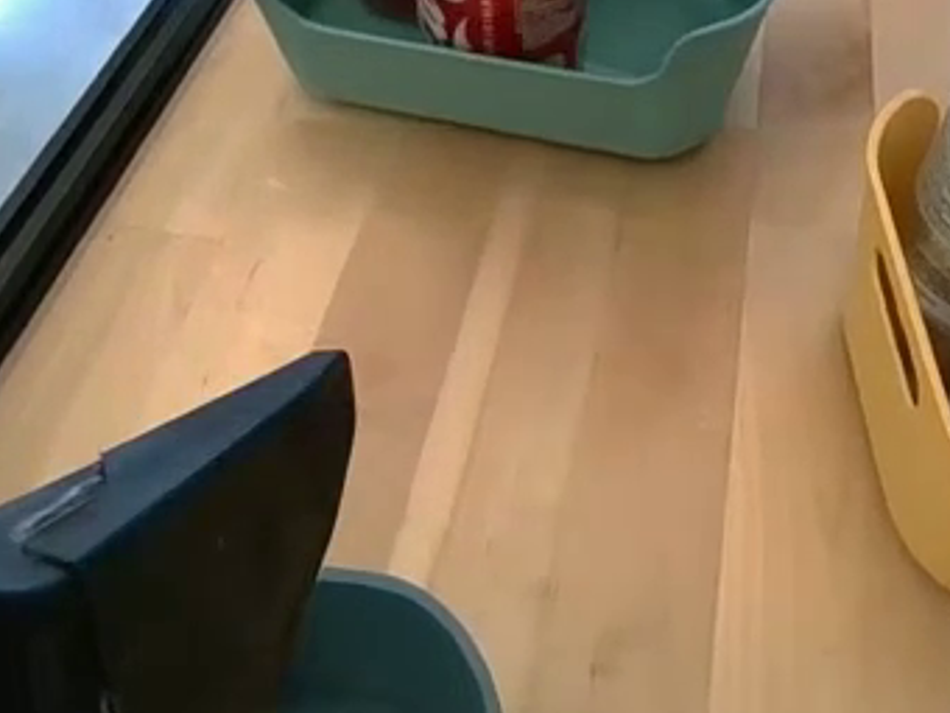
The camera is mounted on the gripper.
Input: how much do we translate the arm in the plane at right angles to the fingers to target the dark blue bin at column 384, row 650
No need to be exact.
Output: The offset is 5 cm left and 10 cm down.
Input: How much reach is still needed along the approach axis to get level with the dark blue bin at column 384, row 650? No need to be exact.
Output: Around 6 cm to go.
